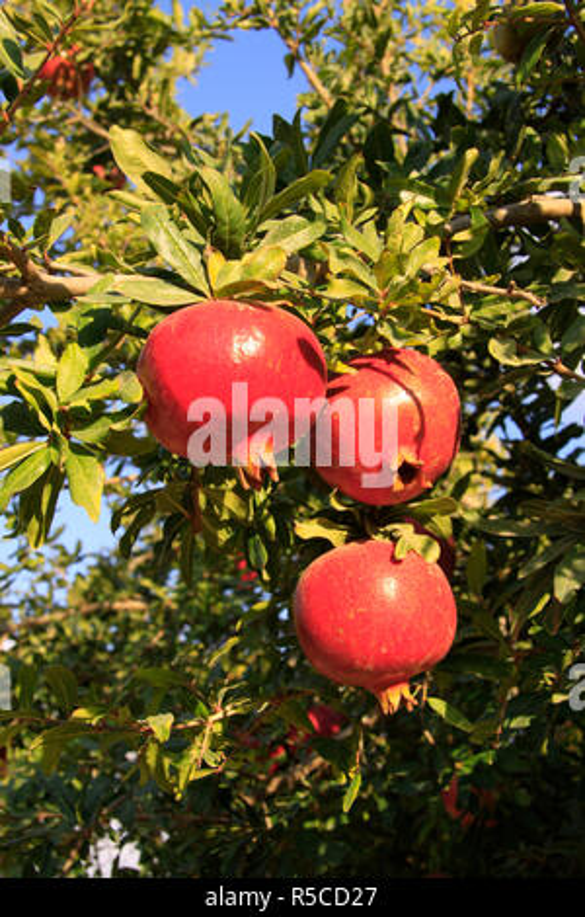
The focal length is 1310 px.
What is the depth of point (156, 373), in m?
0.613
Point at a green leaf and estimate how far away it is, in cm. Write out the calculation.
Position in the image: (260, 180)
Edges: (254, 221), (260, 137)
Size in pixels = √((260 - 254)² + (221 - 137)²) = 84 px
Real size ≈ 4.3 cm
Distance from the camera = focal length × real size / size in pixels = 1310 × 4.3 / 84 = 67.1 cm
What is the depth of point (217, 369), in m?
0.599
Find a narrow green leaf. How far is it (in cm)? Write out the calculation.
Position in the image: (174, 246)
Edges: (145, 207), (207, 293)
Size in pixels = √((207 - 145)² + (293 - 207)²) = 106 px
Real size ≈ 5.3 cm
Distance from the camera = focal length × real size / size in pixels = 1310 × 5.3 / 106 = 65.5 cm
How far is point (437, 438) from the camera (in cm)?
68.4
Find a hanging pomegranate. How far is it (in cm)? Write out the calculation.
Position in the image: (231, 383)
Edges: (145, 393), (326, 371)
Size in pixels = √((326 - 145)² + (393 - 371)²) = 182 px
Real size ≈ 8.5 cm
Distance from the camera = focal length × real size / size in pixels = 1310 × 8.5 / 182 = 61.2 cm
